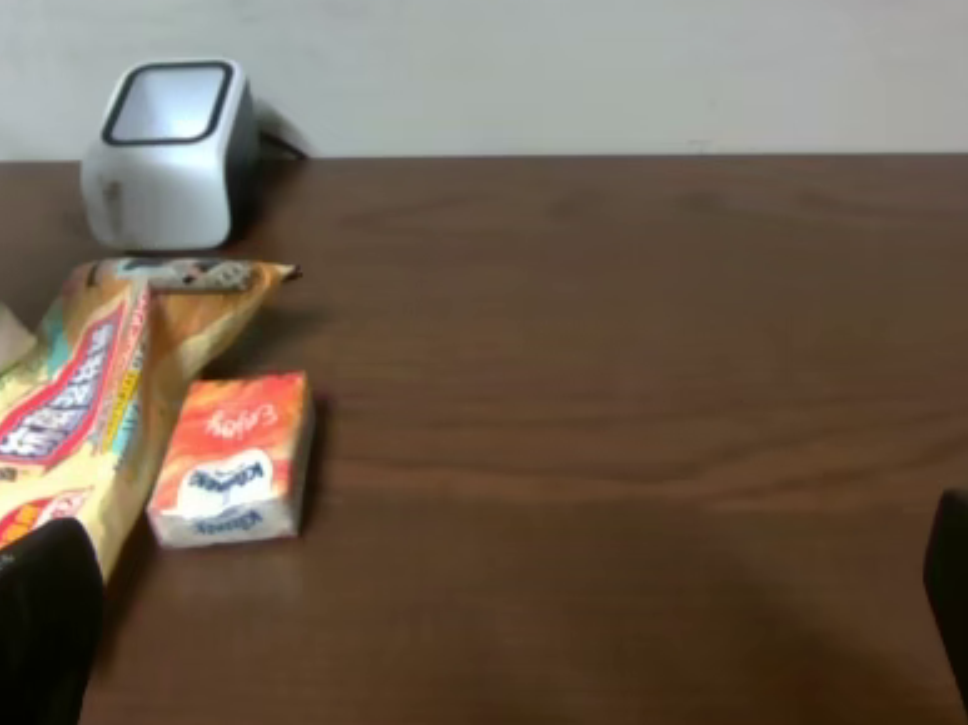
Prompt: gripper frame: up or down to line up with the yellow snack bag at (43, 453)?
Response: down

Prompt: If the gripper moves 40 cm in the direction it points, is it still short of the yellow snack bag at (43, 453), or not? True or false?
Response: false

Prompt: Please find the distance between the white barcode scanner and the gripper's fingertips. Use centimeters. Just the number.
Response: 43.8

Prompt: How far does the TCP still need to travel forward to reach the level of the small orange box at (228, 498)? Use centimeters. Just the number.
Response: 15.9

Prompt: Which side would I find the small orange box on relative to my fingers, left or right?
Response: left

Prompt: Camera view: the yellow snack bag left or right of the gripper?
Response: left

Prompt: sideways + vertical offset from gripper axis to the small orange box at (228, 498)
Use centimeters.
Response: 9.6 left, 11.7 down

